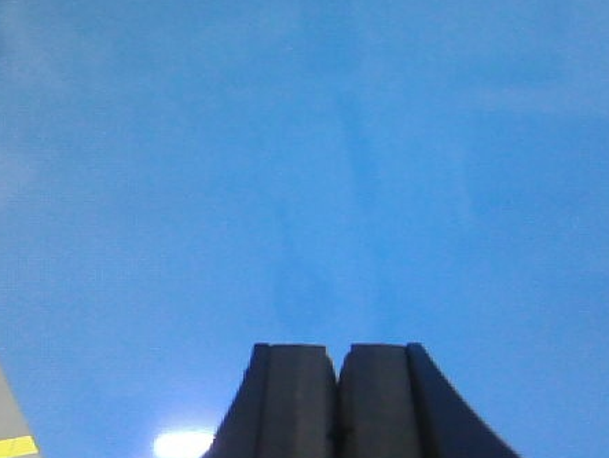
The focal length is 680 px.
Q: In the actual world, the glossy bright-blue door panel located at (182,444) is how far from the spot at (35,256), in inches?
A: around 7.5 inches
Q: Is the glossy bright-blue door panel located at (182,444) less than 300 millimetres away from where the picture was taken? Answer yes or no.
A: no
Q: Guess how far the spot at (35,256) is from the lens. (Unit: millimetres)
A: around 467 millimetres
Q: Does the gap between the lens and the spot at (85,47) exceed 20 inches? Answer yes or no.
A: no
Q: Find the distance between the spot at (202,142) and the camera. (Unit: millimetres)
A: around 420 millimetres
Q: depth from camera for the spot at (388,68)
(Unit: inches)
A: around 15.4 inches
